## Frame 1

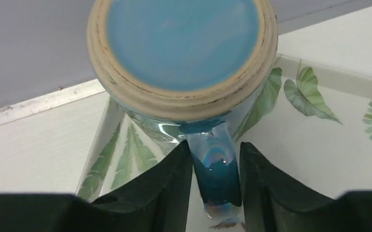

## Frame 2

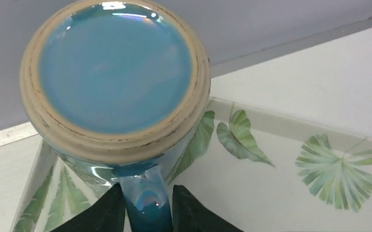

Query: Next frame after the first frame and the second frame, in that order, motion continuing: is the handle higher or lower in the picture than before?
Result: lower
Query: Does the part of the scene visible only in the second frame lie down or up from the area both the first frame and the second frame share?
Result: up
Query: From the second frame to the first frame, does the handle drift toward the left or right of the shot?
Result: right
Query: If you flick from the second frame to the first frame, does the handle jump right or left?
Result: right
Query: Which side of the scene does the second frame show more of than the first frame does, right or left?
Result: right
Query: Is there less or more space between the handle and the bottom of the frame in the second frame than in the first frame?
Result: less
